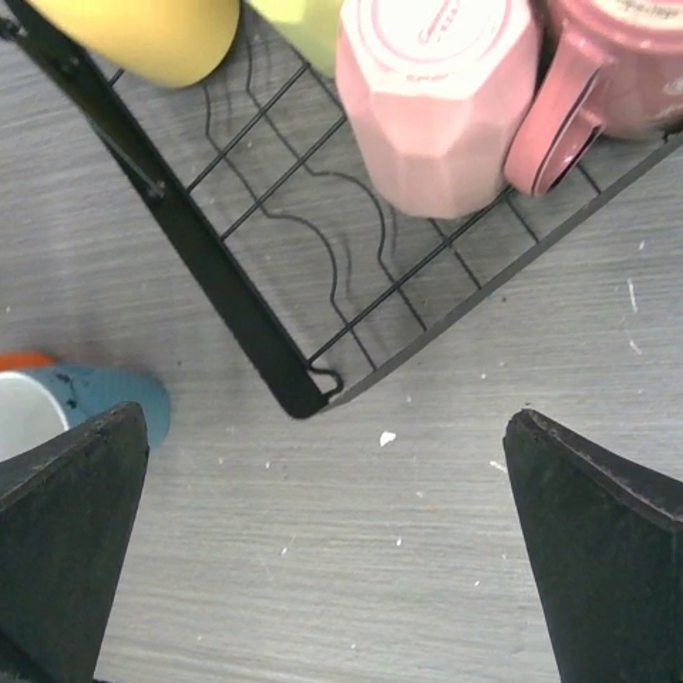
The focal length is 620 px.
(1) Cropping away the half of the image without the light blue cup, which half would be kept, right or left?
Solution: left
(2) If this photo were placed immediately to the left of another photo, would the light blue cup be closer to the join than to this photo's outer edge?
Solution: no
